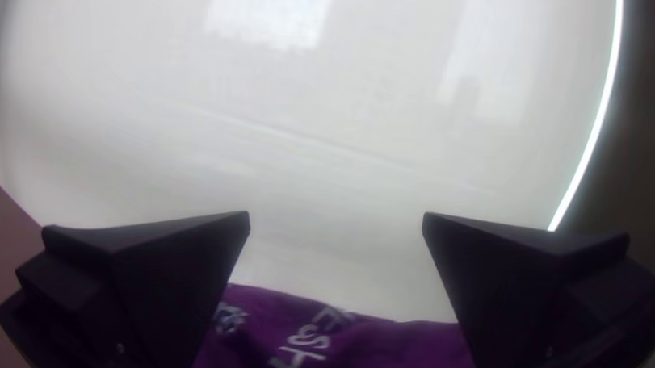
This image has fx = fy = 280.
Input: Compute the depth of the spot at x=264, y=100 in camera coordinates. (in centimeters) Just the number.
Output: 31.4
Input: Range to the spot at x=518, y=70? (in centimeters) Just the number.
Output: 29.2
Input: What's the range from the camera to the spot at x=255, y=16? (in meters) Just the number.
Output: 0.272
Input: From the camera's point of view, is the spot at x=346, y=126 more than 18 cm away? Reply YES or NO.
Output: YES
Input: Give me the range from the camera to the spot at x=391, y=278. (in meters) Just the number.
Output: 0.429
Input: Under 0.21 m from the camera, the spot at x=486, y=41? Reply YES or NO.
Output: NO
